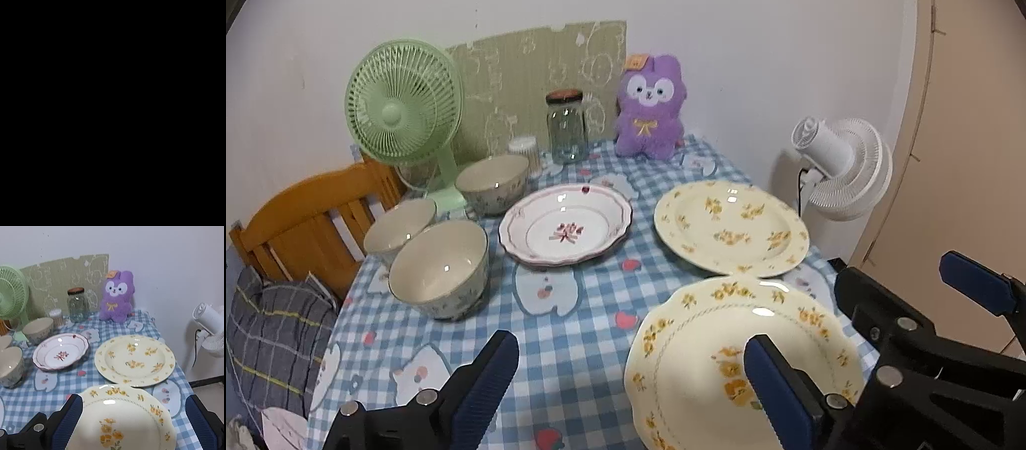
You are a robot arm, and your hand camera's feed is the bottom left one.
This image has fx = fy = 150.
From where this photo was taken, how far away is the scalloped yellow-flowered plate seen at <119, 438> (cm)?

22.4 cm

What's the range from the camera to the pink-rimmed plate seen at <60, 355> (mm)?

447 mm

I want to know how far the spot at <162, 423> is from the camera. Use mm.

219 mm

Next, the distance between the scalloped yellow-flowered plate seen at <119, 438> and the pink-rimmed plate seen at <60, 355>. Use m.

0.305 m

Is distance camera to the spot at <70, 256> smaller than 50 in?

Yes

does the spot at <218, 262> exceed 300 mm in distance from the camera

Yes

